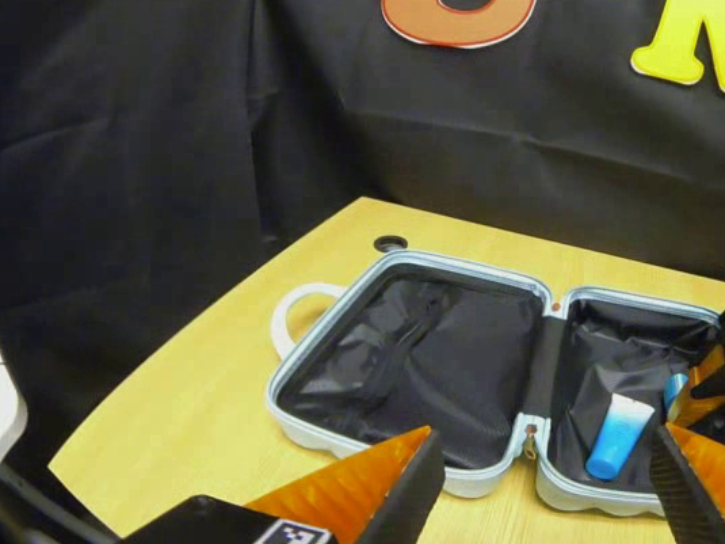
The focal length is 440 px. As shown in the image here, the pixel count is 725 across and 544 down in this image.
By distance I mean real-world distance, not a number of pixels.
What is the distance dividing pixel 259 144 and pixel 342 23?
0.986ft

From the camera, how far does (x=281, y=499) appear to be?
10.5 cm

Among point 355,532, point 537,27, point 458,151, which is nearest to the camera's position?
point 355,532

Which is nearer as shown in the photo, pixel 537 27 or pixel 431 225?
pixel 537 27

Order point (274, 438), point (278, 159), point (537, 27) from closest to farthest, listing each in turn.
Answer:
1. point (274, 438)
2. point (537, 27)
3. point (278, 159)

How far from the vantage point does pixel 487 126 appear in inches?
24.67

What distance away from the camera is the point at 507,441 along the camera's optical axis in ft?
1.01

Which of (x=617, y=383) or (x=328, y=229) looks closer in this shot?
(x=617, y=383)

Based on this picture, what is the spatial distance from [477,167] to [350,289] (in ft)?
1.17

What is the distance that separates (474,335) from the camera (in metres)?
0.44

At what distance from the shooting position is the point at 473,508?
303mm

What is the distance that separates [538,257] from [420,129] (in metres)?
0.32

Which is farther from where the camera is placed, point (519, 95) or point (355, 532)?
point (519, 95)

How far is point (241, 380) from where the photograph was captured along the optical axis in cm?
44.0

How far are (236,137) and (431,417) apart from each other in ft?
2.21

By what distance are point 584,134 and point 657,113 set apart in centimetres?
12.0

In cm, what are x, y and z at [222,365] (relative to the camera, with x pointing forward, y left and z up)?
(45.7, 16.5, -11.2)

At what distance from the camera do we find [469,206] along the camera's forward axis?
0.72 m

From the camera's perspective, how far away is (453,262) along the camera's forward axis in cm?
52.4

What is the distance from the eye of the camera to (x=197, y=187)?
0.78m

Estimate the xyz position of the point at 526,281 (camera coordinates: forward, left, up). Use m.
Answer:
(0.480, -0.193, -0.014)

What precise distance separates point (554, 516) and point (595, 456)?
7.1 centimetres

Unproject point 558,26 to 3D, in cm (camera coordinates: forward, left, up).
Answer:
(48.5, -24.3, 41.2)
